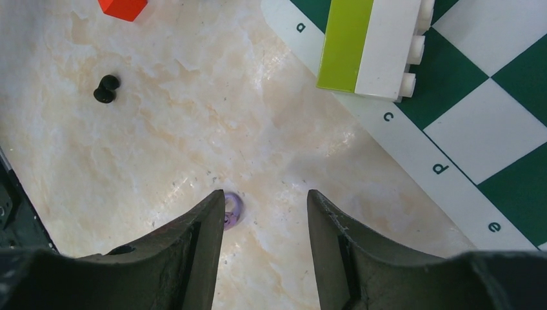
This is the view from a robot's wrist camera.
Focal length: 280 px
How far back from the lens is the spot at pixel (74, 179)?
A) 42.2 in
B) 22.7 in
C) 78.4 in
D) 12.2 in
D) 12.2 in

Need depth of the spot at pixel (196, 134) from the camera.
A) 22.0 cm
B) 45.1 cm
A) 22.0 cm

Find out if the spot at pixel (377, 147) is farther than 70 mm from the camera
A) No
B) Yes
B) Yes

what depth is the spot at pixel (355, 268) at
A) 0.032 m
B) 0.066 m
B) 0.066 m

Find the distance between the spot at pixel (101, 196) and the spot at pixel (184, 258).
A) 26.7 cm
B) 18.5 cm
A) 26.7 cm

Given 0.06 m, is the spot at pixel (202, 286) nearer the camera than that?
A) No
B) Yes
A) No

